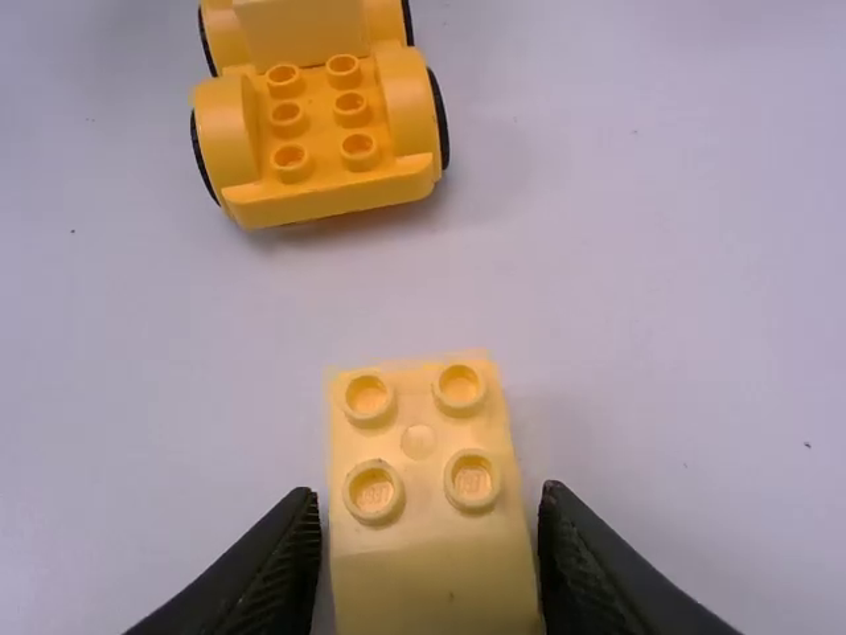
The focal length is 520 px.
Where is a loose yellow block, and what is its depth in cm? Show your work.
Pixel: (423, 531)
Edges: (329, 513), (521, 492)
Span in pixels = sqrt((521 - 329)**2 + (513 - 492)**2) = 193 px
Actual span ~ 3.1 cm
Depth = focal length * actual span / span in pixels = 520 * 3.1 / 193 = 8.4 cm
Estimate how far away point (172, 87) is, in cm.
17.4
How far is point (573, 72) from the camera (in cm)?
16.8
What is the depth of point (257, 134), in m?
0.125
